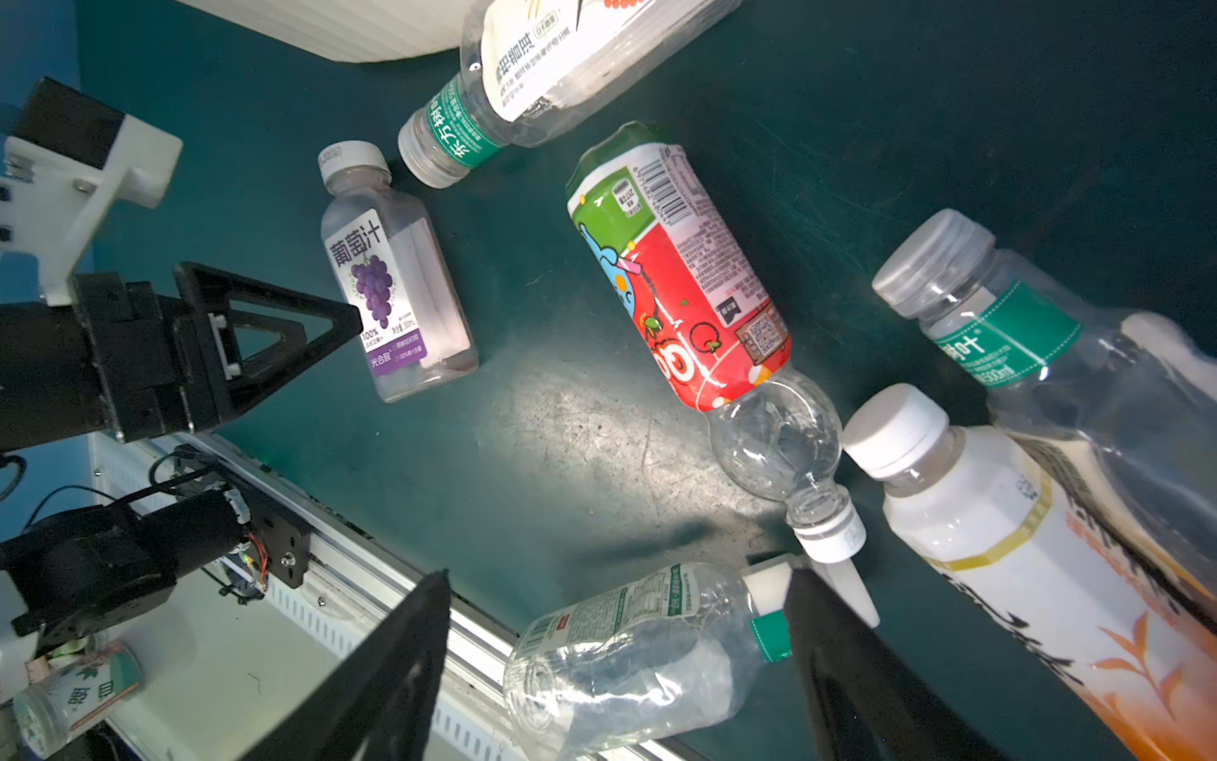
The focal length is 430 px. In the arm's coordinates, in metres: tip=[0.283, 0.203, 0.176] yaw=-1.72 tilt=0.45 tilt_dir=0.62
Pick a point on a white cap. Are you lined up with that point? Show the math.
White cap: pixel (894, 429)
Where the gripper would land: (702, 414)
Error right in the picture ≈ 0.085 m
Error up in the picture ≈ 0.013 m (measured parallel to the ground, though from here the point appears below the landing spot)
Picture right, in the arm's axes = (cos(yaw), sin(yaw)) = (cos(-1.72), sin(-1.72)) = (-0.149, -0.989)
Picture up, in the arm's axes = (-sin(yaw), cos(yaw)) = (0.989, -0.149)
Move = error right * picture right + error up * picture up = 0.085 * (-0.149, -0.989) + 0.013 * (0.989, -0.149) = (0.000, -0.086) m
Goal = tip + move = (0.283, 0.203) + (0.000, -0.086) = (0.283, 0.117) m
Distance to move = sqrt(0.000^2 + (-0.086)^2) = 0.086 m
Lined up (within 0.02 m)? 0.086 >= 0.02, so no
